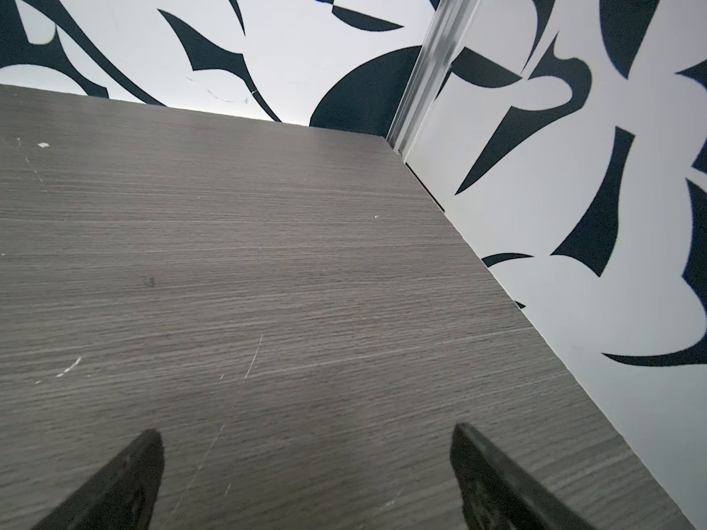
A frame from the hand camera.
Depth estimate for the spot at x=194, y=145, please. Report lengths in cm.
Approx. 29.5 centimetres.

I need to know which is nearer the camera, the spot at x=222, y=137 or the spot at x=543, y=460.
The spot at x=543, y=460.

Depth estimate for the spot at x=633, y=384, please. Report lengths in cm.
Approx. 28.4 centimetres.

